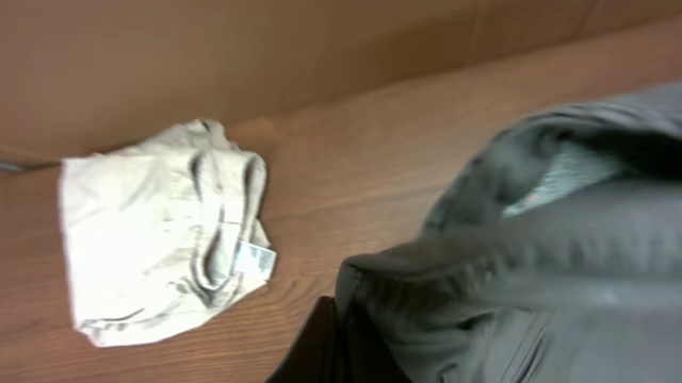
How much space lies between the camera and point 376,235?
0.448 meters

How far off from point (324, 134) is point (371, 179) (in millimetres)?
98

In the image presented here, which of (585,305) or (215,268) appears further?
(215,268)

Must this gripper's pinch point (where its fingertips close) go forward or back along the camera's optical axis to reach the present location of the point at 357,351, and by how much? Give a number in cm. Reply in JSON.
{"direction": "back", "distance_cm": 3.1}

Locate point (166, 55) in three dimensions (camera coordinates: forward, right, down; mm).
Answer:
(372, -191, -148)

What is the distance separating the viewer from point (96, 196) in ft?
1.509

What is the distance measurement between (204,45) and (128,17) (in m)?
0.071

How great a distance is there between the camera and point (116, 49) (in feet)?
1.150

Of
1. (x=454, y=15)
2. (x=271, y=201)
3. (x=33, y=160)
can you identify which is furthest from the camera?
(x=33, y=160)

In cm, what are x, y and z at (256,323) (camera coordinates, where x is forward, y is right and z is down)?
(44.8, -11.2, 17.1)

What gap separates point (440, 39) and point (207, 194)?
1.177ft

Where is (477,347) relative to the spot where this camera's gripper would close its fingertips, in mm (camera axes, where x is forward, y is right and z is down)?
(168, 104, 85)

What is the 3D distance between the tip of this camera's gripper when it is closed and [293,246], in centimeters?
37.9

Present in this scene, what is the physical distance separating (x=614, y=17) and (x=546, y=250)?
0.363 metres

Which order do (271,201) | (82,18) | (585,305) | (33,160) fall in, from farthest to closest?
(33,160), (271,201), (82,18), (585,305)

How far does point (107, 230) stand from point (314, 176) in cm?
28.5

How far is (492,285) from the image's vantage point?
0.262 metres

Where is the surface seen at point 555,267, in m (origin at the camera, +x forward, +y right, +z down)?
(0.260, 0.161, 0.057)

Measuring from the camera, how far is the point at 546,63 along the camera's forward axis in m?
0.465

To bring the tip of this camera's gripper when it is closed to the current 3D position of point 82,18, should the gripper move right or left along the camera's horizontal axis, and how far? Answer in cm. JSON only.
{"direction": "left", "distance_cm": 23.3}

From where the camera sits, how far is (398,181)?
1.515ft

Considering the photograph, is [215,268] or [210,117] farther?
[210,117]

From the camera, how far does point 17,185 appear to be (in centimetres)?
59.3

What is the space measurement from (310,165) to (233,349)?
10.39 inches

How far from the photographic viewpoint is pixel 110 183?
1.488 feet

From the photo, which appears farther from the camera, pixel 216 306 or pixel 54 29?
pixel 216 306

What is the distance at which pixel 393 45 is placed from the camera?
0.417 metres
